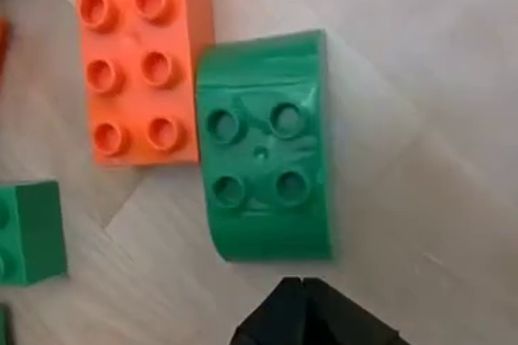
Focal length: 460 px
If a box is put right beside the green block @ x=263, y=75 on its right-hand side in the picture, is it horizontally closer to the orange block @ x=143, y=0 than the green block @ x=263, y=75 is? no
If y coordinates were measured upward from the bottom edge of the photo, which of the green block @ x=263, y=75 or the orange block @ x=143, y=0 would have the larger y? the orange block
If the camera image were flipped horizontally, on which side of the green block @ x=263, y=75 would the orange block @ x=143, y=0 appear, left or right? right
